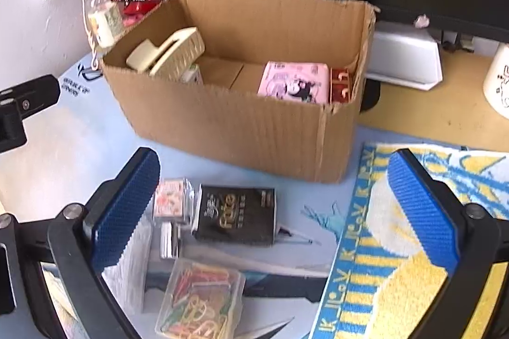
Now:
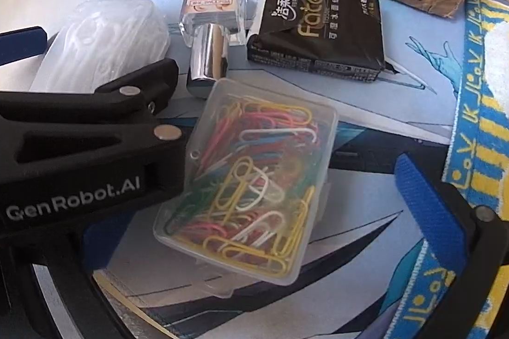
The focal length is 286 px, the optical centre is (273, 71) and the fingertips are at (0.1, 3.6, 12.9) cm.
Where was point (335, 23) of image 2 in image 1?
[241, 216]
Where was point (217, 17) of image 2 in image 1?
[172, 219]
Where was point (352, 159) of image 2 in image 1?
[260, 291]
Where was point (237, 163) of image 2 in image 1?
[191, 298]
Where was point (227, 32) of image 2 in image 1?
[179, 224]
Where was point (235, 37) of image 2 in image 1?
[184, 226]
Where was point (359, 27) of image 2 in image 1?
[257, 217]
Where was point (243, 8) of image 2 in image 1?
[187, 210]
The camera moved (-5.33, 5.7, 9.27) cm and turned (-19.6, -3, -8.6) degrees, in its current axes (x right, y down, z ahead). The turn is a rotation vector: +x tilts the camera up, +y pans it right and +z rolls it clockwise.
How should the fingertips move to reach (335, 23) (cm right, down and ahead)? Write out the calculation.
In image 1: (241, 216)
Lens distortion: too large to triangulate
Estimated depth ≈ 13.2 cm
Right of the camera = (x − centre x) × depth ÷ focal length = (335 − 273) × 13.2 ÷ 286 = 2.9 cm
Down from the camera = (y − centre y) × depth ÷ focal length = (23 − 71) × 13.2 ÷ 286 = -2.2 cm
From the fingertips = (right, down, depth) − fingertips = (2.9, -2.2, 13.2) − (0.1, 3.6, 12.9) = (2.8, -5.8, 0.3) cm
Between the fingers? no
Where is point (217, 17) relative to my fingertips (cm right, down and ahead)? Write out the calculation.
In image 1: (172, 219)
Lens distortion: too large to triangulate
Estimated depth ≈ 13.2 cm
Right of the camera = (x − centre x) × depth ÷ focal length = (217 − 273) × 13.2 ÷ 286 = -2.6 cm
Down from the camera = (y − centre y) × depth ÷ focal length = (17 − 71) × 13.2 ÷ 286 = -2.5 cm
From the fingertips = (right, down, depth) − fingertips = (-2.6, -2.5, 13.2) − (0.1, 3.6, 12.9) = (-2.7, -6.1, 0.3) cm
Between the fingers? no
